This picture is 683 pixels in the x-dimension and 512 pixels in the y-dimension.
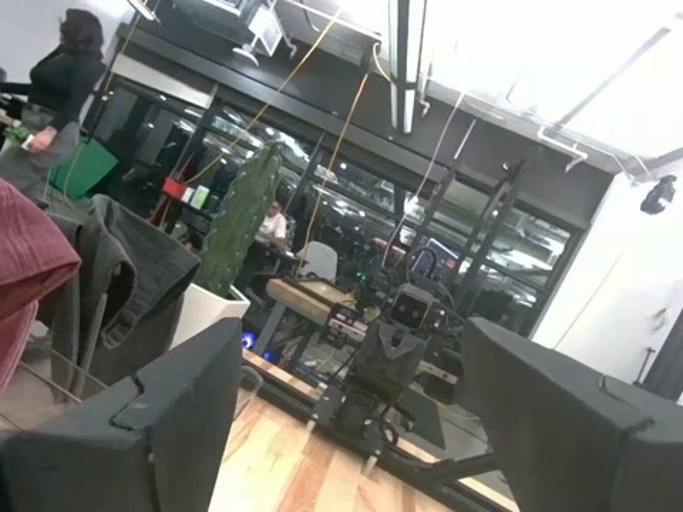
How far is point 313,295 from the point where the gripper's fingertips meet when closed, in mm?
2071

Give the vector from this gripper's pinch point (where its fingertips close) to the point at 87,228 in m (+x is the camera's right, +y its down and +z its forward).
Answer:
(-0.236, -0.046, 0.298)

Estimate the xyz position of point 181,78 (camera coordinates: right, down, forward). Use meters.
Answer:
(-1.754, -1.938, 4.941)

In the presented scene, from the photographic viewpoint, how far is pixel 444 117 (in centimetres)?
474.1

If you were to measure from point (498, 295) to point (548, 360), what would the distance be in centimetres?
484.2

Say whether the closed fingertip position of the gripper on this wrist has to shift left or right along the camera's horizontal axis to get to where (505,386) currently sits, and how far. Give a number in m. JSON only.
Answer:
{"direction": "right", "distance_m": 0.028}

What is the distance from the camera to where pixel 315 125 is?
481.9 centimetres

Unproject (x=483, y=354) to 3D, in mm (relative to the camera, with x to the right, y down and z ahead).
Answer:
(29, 21, 97)

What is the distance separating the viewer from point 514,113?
4.470 meters

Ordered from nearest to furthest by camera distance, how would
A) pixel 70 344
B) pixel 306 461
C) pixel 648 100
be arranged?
1. pixel 70 344
2. pixel 306 461
3. pixel 648 100

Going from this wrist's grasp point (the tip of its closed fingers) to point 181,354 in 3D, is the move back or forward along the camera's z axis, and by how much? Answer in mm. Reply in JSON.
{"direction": "back", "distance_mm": 29}

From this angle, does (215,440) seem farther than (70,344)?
No

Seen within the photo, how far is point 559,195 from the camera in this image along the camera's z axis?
467.8 cm

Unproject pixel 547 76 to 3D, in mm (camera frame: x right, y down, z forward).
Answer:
(1630, -1432, 3762)

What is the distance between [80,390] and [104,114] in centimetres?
542.6

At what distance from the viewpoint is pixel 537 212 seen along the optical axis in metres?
4.661

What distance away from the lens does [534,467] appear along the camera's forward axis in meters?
0.081

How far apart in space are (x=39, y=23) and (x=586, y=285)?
5467 millimetres

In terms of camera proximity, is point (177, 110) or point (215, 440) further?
point (177, 110)

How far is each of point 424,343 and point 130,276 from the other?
1.186 feet

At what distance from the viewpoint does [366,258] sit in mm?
4665

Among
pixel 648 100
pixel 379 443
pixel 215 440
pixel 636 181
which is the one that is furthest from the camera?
pixel 636 181

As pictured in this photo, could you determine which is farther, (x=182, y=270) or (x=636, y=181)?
(x=636, y=181)

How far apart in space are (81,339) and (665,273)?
477.7 cm

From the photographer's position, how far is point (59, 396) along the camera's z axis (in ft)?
1.409

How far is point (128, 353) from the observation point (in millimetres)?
494

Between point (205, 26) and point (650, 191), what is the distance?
4610 millimetres
